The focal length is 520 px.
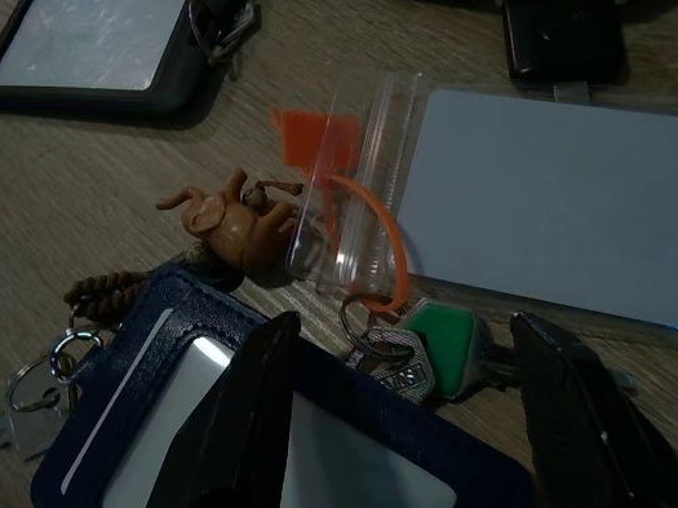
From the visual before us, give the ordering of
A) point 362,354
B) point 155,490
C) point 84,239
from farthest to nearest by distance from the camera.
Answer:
point 84,239, point 362,354, point 155,490

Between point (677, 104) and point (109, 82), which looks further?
point (109, 82)

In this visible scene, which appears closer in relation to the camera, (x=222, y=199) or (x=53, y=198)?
(x=222, y=199)

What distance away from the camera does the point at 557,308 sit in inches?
4.37

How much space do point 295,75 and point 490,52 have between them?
6.1cm

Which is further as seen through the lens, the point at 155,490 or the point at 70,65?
the point at 70,65

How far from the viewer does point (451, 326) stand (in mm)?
112

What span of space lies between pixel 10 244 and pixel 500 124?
0.163 meters

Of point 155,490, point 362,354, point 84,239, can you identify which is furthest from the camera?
point 84,239

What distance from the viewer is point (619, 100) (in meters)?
0.131

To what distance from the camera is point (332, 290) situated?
134 mm

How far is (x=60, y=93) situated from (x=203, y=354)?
12.9 centimetres

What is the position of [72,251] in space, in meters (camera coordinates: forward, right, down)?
(0.171, -0.086, -0.001)

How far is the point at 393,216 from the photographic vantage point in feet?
0.428

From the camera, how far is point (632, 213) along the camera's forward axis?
0.111 metres

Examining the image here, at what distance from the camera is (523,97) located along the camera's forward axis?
135 millimetres

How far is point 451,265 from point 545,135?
4.0cm

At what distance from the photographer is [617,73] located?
0.131 metres

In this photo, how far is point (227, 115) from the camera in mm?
170

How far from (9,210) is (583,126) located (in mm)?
186

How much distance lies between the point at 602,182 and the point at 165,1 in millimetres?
161

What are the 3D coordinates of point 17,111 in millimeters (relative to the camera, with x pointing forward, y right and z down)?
(205, -123, -54)

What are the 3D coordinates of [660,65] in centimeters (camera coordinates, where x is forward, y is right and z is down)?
(13.1, 8.4, -4.9)
